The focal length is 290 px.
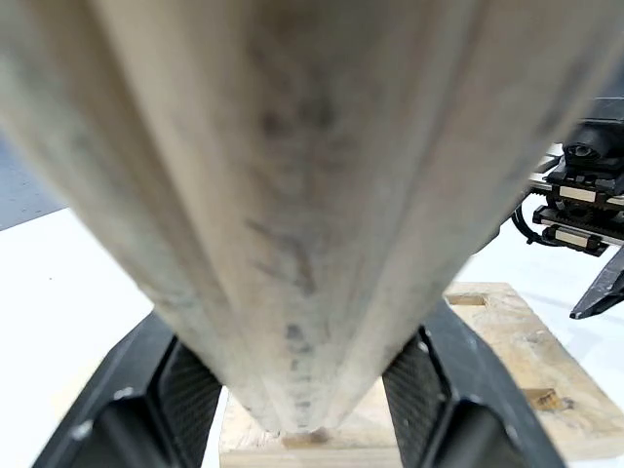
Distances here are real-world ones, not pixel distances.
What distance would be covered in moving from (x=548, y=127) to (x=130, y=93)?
0.045 metres

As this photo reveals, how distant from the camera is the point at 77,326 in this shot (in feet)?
0.806

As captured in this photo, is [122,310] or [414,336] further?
[122,310]

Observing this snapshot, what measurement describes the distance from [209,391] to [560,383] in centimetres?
22.7

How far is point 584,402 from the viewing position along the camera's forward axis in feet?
0.590

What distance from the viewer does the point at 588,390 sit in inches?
7.35

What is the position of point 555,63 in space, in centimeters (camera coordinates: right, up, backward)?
(2.4, 1.9, -2.9)

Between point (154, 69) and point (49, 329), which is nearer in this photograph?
point (154, 69)

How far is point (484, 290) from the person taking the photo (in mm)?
263

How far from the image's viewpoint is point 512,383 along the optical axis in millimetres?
56

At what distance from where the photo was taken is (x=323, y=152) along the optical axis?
32 mm

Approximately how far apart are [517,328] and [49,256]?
45.6 cm

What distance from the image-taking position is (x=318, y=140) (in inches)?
1.24

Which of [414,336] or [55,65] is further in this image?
[414,336]

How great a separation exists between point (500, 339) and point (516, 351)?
0.038 feet

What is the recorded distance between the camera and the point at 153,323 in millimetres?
66

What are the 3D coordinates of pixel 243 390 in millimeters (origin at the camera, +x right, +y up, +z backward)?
(-18, -36, -76)

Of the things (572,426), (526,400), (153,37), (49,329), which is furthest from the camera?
(49,329)

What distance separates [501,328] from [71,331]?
34.3cm

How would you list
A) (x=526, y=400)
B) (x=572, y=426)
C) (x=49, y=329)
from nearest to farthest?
(x=526, y=400)
(x=572, y=426)
(x=49, y=329)

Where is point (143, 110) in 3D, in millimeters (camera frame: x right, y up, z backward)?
(-18, 15, -31)

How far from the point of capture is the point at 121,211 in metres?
0.038

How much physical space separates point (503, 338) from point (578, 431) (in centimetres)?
6.6
